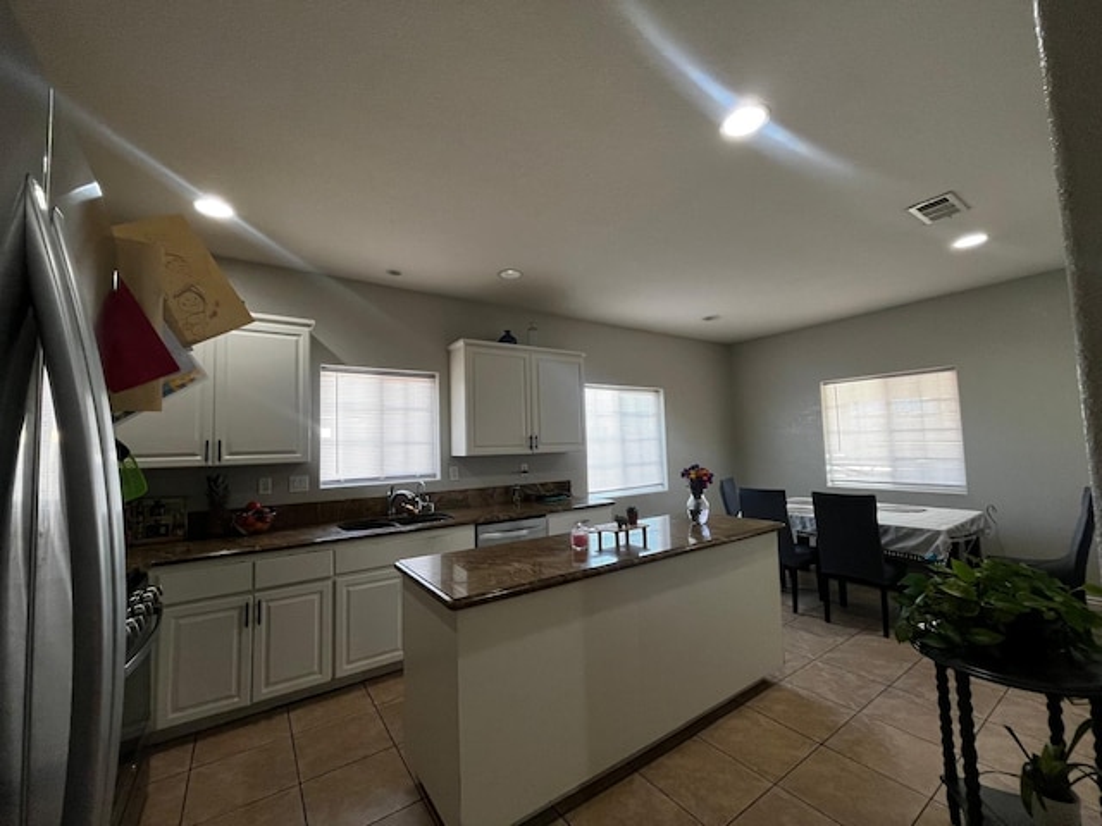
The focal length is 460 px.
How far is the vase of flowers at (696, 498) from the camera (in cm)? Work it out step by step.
Edges: (697, 464), (697, 525)
Actual size ~ 34.3 cm
Size in the image = 525 - 464 = 61 px
Distance from the camera = focal length * actual size / size in the image = 460 * 34.3 / 61 = 258.7 cm
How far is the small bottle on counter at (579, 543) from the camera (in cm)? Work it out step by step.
Edges: (579, 522), (579, 560)
Actual size ~ 17.5 cm
Size in the image = 560 - 522 = 38 px
Distance from the camera = focal length * actual size / size in the image = 460 * 17.5 / 38 = 211.8 cm
